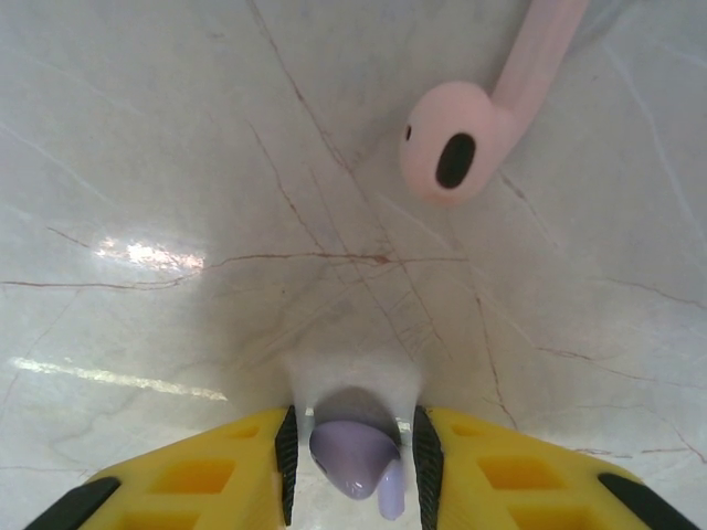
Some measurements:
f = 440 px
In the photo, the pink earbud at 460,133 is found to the right of the gripper.
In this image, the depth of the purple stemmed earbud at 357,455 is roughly eight centimetres.
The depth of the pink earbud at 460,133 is five centimetres.
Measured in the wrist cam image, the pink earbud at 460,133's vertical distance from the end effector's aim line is six centimetres up.
